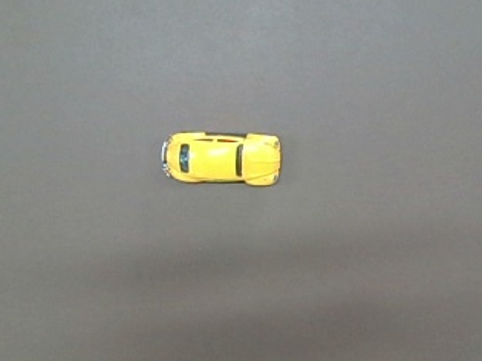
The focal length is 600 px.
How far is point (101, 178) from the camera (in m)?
0.570
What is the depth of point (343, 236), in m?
0.584
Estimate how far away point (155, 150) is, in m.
0.566
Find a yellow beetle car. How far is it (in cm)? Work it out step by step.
Pixel: (193, 155)
Edges: (162, 157), (280, 160)
Size in pixels = √((280 - 162)² + (160 - 157)²) = 118 px
Actual size ≈ 11.0 cm
Distance from the camera = focal length × actual size / size in pixels = 600 × 11.0 / 118 = 55.9 cm
